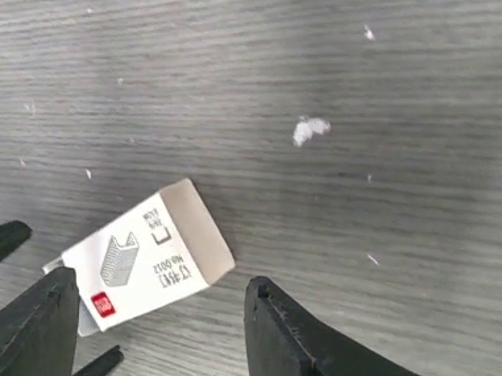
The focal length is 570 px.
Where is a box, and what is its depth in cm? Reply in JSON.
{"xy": [157, 255], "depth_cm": 17.0}
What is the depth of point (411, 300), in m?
0.145
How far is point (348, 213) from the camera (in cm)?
14.8
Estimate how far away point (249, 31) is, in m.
0.148
